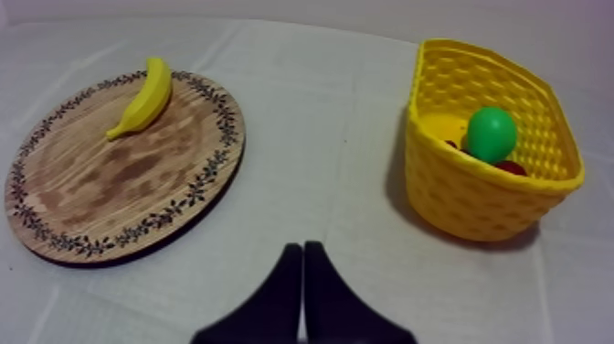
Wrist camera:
The distance from the camera to the spot at (358, 78) is 0.491 m.
From the lens, the spot at (87, 63) is about 0.490 m away.
Between the spot at (83, 169) and the spot at (599, 98), the object deeper in the scene is the spot at (599, 98).
The camera sees the spot at (345, 249) at a depth of 0.303 m.
The spot at (501, 204) lies at roughly 0.252 m from the camera.
The range from the camera to the spot at (524, 242) is 0.319 m.
Going straight from the spot at (524, 242) to the spot at (358, 78) covers 0.311 m.
